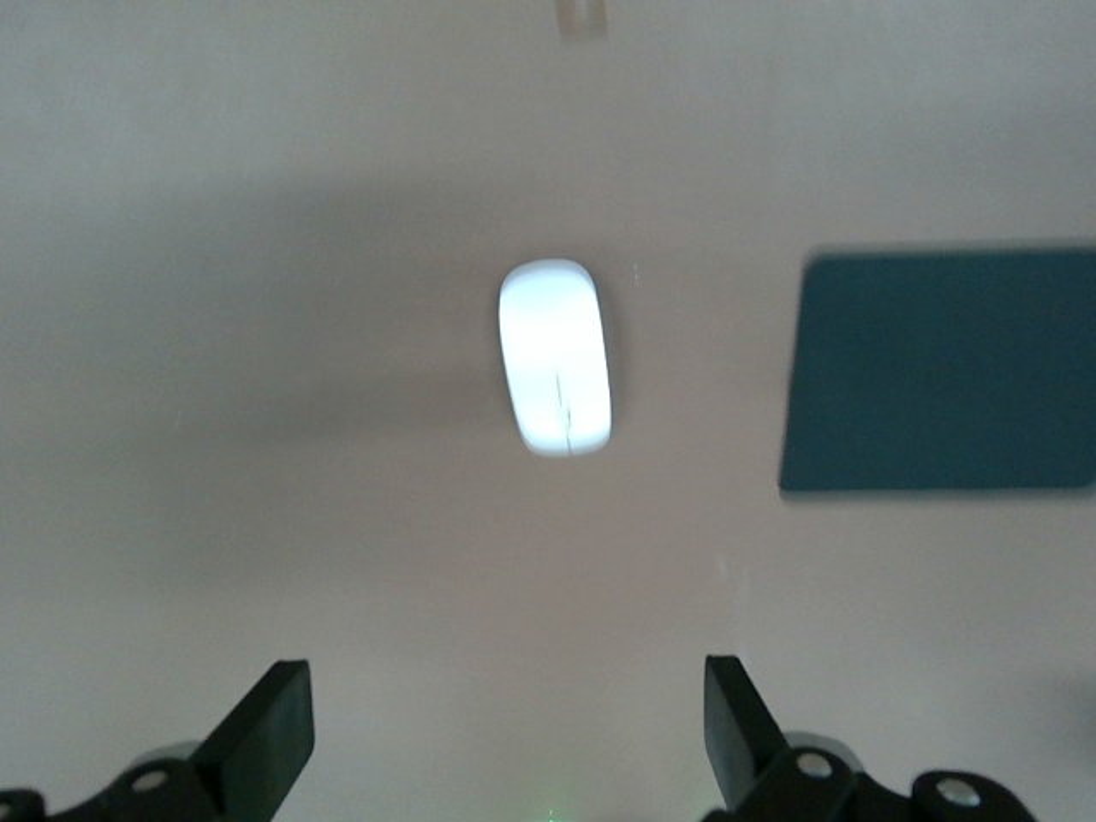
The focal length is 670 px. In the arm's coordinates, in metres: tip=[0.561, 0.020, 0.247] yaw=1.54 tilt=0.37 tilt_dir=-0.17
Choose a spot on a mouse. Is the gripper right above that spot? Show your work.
Mouse: pixel (555, 379)
Going straight down, the gripper lands at: (558, 336)
Offset right in the image ≈ -0.001 m
Offset up in the image ≈ -0.027 m
Image right, in the arm's axes = (cos(yaw), sin(yaw)) = (cos(1.54), sin(1.54)) = (0.031, 1.000)
Image up, in the arm's axes = (-sin(yaw), cos(yaw)) = (-1.000, 0.031)
Move = offset right × image right + offset up × image up = -0.001 × (0.031, 1.000) + (-0.027) × (-1.000, 0.031) = (0.027, -0.002) m
Target = tip + move = (0.561, 0.020) + (0.027, -0.002) = (0.588, 0.018) m
Length of the move = √(0.027² + (-0.002)²) = 0.027 m
Lined up (within 0.02 m)? 0.027 ≥ 0.02, so no
